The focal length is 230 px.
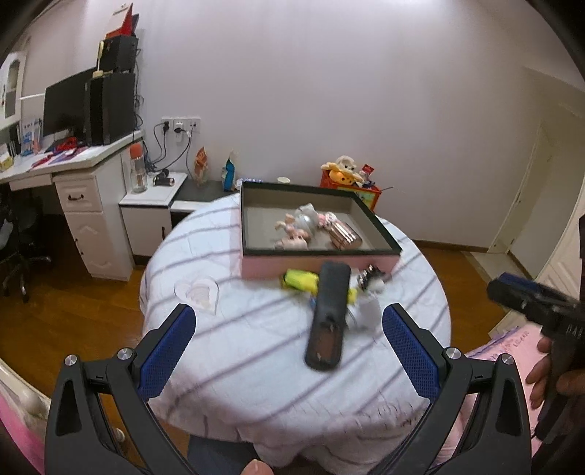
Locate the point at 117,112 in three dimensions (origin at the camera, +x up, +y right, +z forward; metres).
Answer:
(0.644, -0.855, 0.748)

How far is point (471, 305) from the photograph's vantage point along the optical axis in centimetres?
138.7

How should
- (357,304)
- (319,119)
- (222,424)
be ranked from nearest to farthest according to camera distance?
(222,424) → (357,304) → (319,119)

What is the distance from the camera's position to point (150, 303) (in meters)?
0.27

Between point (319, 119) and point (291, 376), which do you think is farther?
point (319, 119)

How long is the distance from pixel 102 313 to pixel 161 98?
4.083 ft

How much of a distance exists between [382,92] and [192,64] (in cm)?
114.3

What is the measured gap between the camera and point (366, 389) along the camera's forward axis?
0.718ft

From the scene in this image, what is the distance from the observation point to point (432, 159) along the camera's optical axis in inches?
55.32

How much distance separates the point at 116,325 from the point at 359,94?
1.87 meters

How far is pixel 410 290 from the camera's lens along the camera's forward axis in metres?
0.38

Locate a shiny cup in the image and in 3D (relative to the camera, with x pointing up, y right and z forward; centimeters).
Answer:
(346, 236), at (0.8, 10.9, 40.9)

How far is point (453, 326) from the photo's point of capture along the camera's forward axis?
1.19 metres

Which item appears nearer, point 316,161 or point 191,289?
point 191,289

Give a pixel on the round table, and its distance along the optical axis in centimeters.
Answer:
[256,365], 23.1 centimeters

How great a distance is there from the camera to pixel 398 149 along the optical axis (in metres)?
1.34

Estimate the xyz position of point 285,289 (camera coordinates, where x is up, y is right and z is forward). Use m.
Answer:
(-0.075, -0.003, 0.337)

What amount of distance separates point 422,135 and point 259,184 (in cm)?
144.6

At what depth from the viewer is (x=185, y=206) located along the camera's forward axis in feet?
3.40
